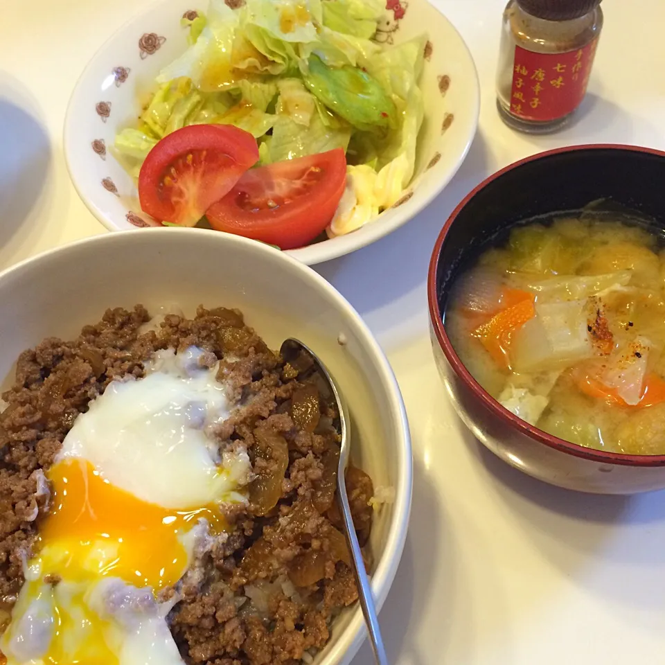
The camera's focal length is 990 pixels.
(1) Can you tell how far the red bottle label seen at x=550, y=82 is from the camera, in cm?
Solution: Its depth is about 39.5 cm.
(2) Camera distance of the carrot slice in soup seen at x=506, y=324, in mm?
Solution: Maybe 337 mm.
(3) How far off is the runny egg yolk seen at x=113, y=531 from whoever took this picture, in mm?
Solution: That's 308 mm.
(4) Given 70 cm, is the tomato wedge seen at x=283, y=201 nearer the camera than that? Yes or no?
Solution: Yes
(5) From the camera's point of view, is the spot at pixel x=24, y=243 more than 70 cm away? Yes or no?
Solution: No
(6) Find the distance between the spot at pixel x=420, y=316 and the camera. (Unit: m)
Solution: Somewhere near 0.375 m.
